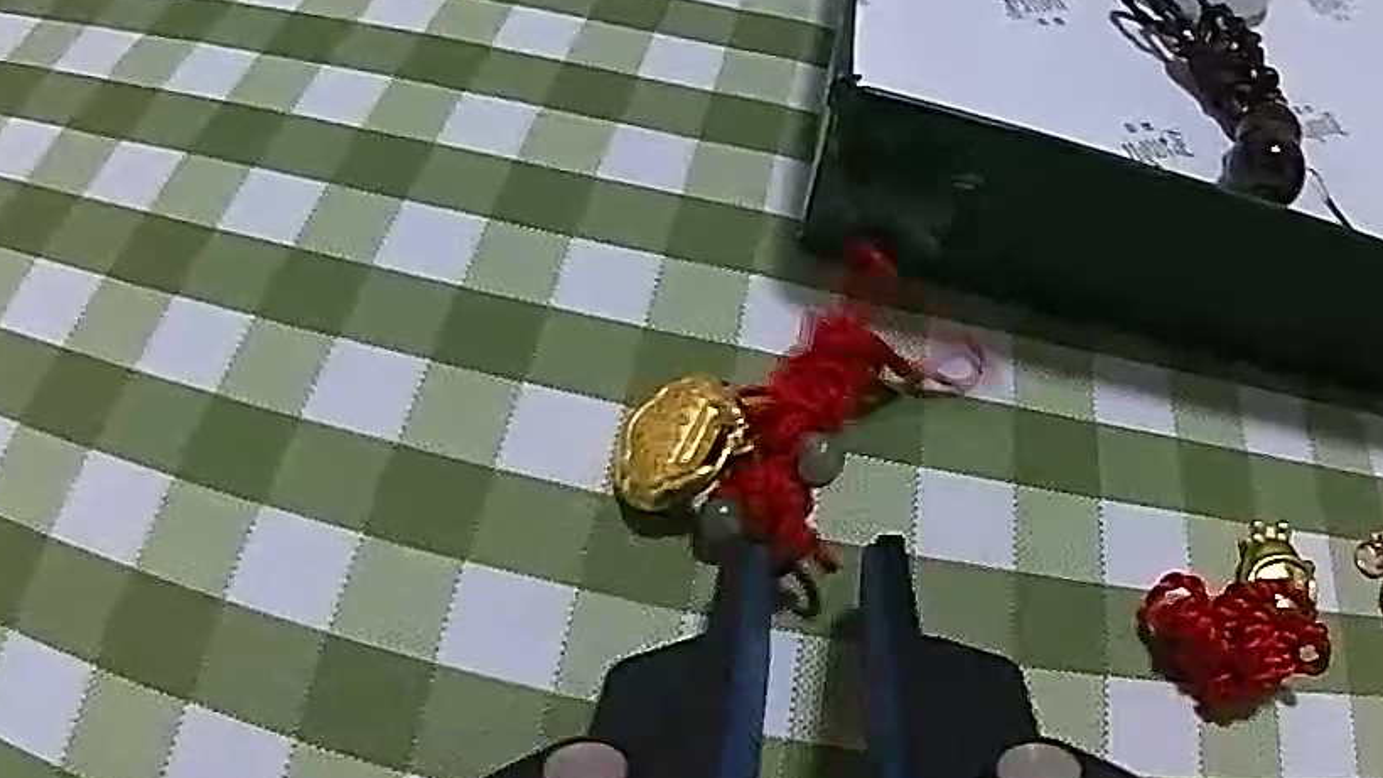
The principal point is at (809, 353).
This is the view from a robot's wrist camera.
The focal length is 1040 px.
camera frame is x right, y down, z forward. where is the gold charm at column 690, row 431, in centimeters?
[-1.7, 1.5, 13.6]

